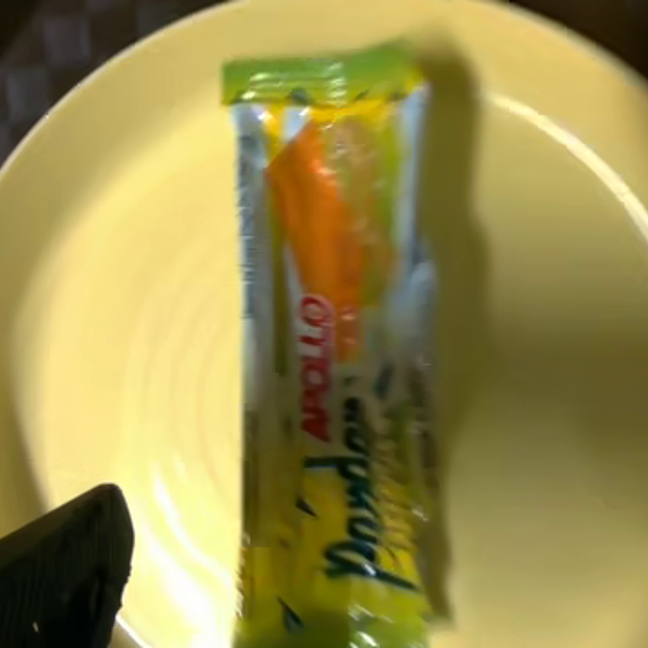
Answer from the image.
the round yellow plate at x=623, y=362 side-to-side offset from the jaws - Right by 5 centimetres.
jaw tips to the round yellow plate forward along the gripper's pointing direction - 5 centimetres.
